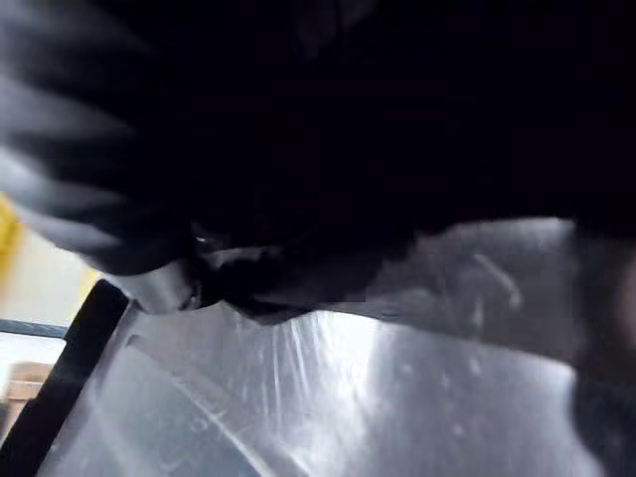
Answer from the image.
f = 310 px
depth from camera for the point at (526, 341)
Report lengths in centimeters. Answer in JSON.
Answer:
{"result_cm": 11.4}
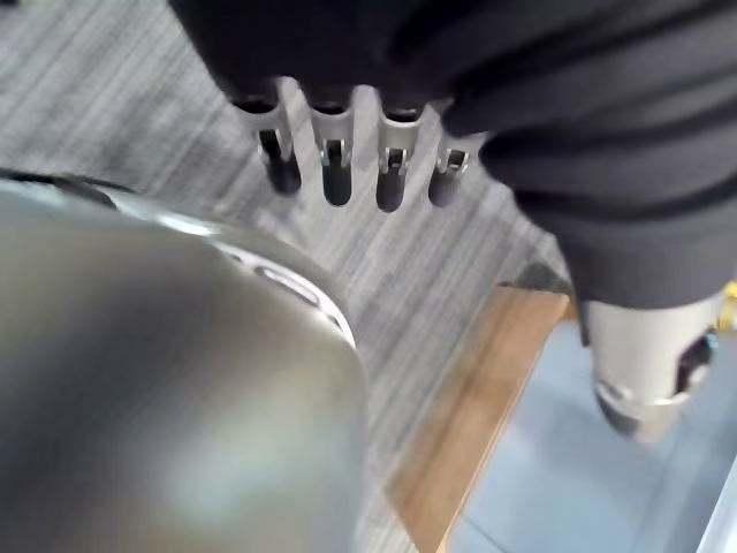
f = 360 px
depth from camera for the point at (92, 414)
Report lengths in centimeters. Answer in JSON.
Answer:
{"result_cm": 11.5}
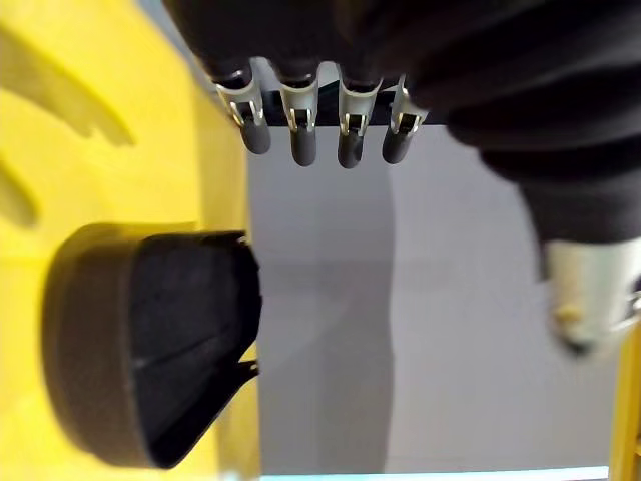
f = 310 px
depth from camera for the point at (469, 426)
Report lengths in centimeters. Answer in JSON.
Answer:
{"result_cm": 75.5}
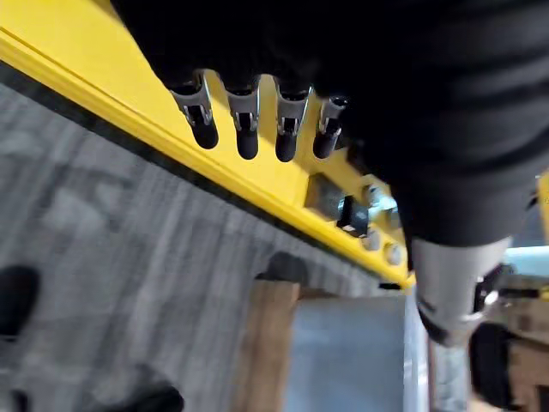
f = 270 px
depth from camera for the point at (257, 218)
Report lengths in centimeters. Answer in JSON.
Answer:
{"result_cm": 84.6}
